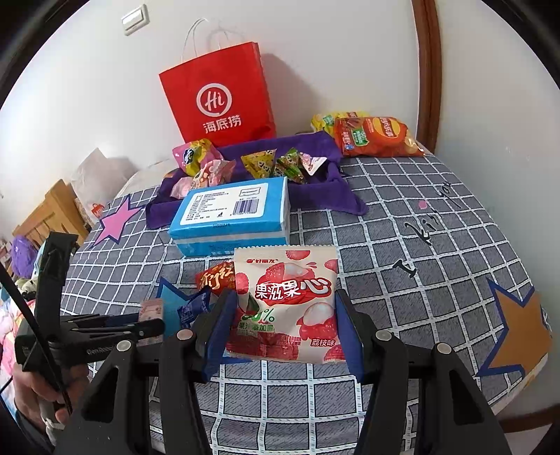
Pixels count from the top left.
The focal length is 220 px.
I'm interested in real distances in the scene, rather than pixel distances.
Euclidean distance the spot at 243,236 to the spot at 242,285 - 14.4 centimetres.
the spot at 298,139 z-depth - 44.0 centimetres.
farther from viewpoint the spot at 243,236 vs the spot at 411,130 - The spot at 411,130.
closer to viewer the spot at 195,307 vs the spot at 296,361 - The spot at 296,361.
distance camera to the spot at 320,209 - 31.5 centimetres.
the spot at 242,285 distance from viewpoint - 11.6 centimetres.
